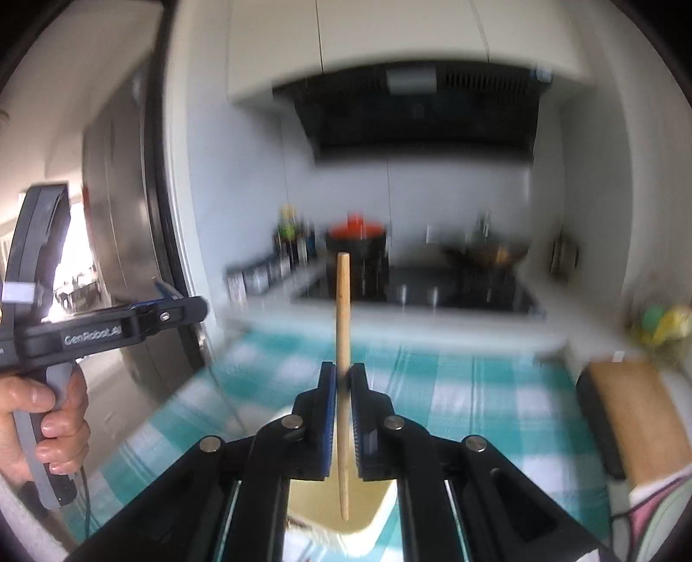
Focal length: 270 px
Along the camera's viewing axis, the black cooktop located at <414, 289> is 77.2 cm out.
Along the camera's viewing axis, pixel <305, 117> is 83.4 cm out.
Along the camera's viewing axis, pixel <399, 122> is 77.0 cm out.
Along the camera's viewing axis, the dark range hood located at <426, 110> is 70.5 cm out.
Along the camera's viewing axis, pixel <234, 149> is 80.0 cm out.
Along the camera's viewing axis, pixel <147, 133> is 55.4 cm out.
